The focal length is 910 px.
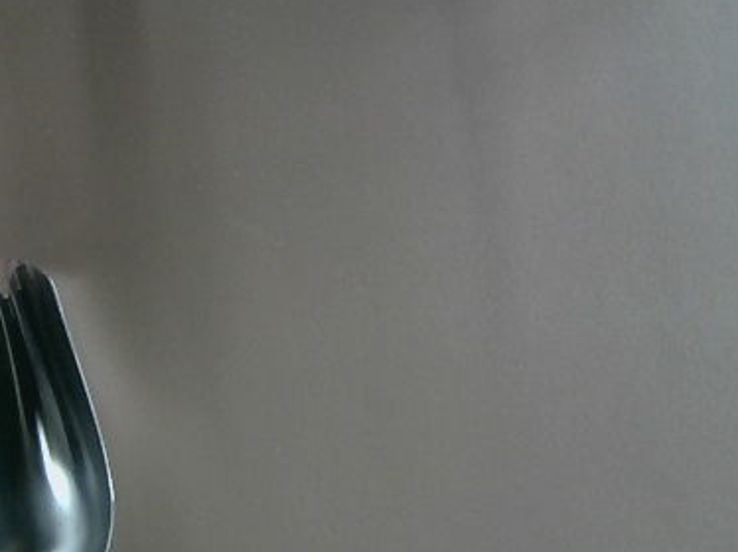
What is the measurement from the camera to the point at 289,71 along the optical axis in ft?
1.226

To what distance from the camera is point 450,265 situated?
0.377 m

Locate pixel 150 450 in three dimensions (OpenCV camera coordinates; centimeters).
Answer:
(-8.8, 7.1, 36.6)

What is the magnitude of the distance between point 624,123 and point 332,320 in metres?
0.146

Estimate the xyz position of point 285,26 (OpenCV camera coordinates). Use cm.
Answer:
(-3.5, -10.3, 37.4)

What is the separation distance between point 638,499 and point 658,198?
0.405 feet

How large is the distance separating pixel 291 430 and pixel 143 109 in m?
0.145

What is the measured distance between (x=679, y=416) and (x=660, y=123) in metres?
0.121

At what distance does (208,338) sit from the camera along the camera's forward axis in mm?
368

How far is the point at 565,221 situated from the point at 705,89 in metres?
0.081

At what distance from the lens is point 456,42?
0.379 metres

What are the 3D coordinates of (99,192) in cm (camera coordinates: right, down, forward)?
(-11.0, -3.4, 36.6)

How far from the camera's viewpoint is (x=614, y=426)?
380 millimetres

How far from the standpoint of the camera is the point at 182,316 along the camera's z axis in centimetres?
36.8

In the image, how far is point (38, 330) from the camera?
345 mm

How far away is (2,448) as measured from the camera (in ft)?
1.111

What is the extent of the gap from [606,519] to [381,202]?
158 millimetres

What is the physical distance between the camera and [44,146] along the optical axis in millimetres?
365
